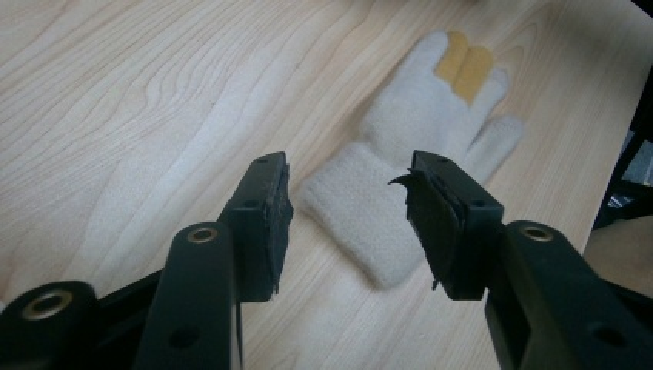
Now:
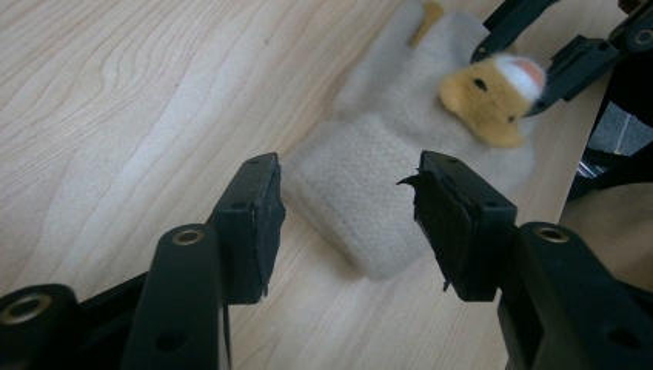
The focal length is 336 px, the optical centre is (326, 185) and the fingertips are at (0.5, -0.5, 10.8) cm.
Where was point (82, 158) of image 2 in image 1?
[124, 169]
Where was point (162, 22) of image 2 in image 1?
[202, 46]
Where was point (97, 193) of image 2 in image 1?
[136, 202]
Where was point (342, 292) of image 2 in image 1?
[363, 310]
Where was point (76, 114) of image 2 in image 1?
[121, 129]
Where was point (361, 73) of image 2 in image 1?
[386, 97]
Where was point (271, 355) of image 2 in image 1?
[292, 368]
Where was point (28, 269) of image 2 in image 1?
[69, 271]
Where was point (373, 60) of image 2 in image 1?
[397, 85]
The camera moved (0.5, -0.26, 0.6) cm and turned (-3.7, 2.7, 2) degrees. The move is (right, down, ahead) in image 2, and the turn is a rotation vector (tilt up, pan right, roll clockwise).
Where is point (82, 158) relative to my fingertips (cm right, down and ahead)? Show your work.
Match in image 1: (124, 169)
Lens distortion: small
With the camera's turn undone = (124, 169) rotated by (3.7, -2.7, -2) degrees = (100, 154)
Disparity in x = 100 - 82 = 18 px
Pixels from centre = 100 - 326 = -226 px
Depth = (focal length · move right - pixels from centre · move ahead) / disparity = (336 · 0.5 - (-226) · 0.6) / 18 = (168 - (-135.6)) / 18 = 303.6 / 18 = 16.9 cm
Right of the camera = (x - centre x) · depth / focal length = (82 - 326) · 16.9 / 336 = -12.3 cm
Down from the camera = (y - centre y) · depth / focal length = (158 - 185) · 16.9 / 336 = -1.4 cm
Offset = (right, down, depth) - fingertips = (-12.3, -1.4, 16.9) - (0.5, -0.5, 10.8) = (-12.8, -0.9, 6.1) cm
If I closed now, would that point be between the fingertips? no
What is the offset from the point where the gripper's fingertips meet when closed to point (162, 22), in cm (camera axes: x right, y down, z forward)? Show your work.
Match in image 1: (202, 46)
Lens distortion: small, but the point shifts too little to triangulate reliably
Depth ≈ 19.4 cm
Right of the camera ≈ -9.6 cm
Down from the camera ≈ -9.5 cm
Offset = (right, down, depth) - fingertips = (-9.6, -9.5, 19.4) - (0.5, -0.5, 10.8) = (-10.1, -9.0, 8.6) cm
If I closed now, would that point be between the fingertips? no
